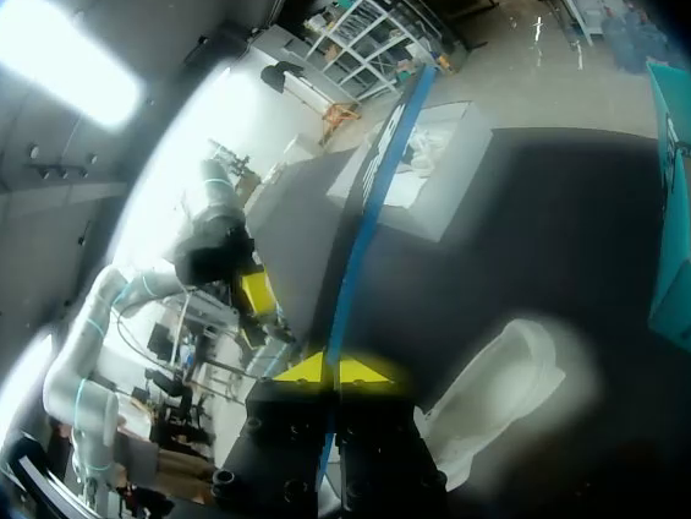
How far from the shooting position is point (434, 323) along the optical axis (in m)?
0.380

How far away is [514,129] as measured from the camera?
1.332 feet

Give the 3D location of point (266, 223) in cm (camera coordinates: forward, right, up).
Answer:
(167.3, -53.4, 24.4)

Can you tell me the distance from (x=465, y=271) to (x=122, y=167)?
4816 millimetres

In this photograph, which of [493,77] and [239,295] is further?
[493,77]

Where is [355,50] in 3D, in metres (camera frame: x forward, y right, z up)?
(3.113, 0.197, 3.306)

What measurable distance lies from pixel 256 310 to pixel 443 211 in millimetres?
357

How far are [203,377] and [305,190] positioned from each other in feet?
8.371

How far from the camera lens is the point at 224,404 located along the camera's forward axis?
2.666 metres

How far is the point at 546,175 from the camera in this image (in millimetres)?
315

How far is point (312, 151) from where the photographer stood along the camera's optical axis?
4437 mm

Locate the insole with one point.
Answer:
[373,197]

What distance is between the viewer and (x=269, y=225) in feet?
5.078

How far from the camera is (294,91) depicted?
13.185 feet

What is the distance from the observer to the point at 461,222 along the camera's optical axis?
0.431 metres

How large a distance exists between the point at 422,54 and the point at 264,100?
2849 millimetres

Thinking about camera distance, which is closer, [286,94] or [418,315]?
[418,315]

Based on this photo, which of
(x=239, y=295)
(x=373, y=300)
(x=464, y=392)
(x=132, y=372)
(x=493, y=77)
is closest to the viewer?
(x=464, y=392)
